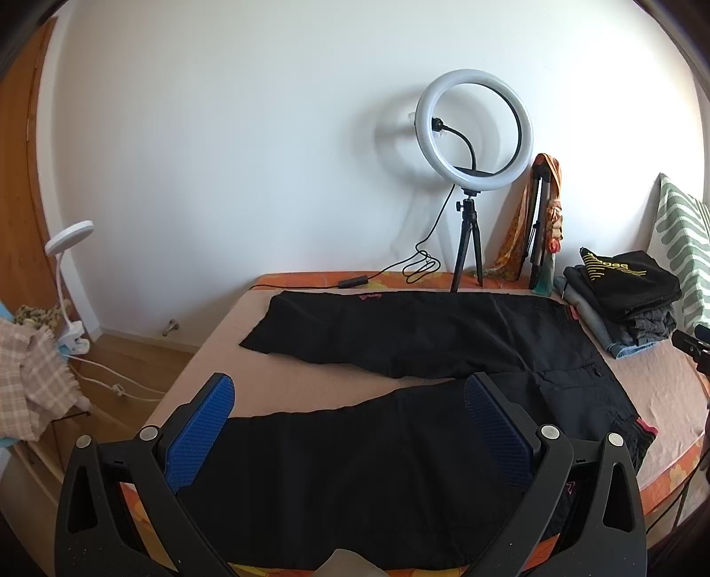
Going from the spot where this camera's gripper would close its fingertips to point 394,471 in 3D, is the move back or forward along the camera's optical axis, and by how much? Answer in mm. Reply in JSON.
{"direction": "forward", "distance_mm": 116}

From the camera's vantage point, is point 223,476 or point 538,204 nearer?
point 223,476

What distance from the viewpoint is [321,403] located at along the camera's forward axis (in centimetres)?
34.6

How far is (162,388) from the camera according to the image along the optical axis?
2.548ft

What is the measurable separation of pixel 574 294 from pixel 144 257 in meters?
1.285

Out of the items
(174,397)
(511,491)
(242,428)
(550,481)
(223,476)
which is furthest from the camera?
(174,397)

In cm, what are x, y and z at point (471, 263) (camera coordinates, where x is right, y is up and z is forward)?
(30.4, 7.7, 63.9)

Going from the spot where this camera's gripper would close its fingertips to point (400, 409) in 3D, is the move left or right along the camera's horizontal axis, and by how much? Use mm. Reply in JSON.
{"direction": "right", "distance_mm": 62}

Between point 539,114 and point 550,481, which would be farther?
point 539,114

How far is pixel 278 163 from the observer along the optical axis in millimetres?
579

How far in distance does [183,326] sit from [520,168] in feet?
3.750

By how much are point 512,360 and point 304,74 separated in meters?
0.696

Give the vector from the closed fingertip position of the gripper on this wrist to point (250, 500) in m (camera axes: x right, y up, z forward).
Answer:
(-0.106, -0.184, 0.086)

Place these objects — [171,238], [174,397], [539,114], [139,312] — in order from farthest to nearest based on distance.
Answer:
[139,312]
[171,238]
[539,114]
[174,397]

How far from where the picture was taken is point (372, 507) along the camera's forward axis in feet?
0.697

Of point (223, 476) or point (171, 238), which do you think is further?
point (171, 238)

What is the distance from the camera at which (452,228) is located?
1.997ft

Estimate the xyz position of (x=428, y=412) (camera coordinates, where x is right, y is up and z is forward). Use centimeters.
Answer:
(9.7, -14.5, 30.8)

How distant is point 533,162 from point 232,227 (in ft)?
2.516

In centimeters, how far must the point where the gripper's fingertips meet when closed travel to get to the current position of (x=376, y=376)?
26.9

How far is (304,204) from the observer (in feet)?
2.053

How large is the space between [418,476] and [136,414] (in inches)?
35.85

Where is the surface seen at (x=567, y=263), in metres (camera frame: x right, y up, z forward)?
(0.609, 0.087, 0.588)

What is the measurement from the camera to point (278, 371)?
0.404m

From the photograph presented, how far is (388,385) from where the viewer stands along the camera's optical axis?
365 millimetres

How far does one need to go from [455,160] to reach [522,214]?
0.649 ft

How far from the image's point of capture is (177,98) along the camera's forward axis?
0.490m
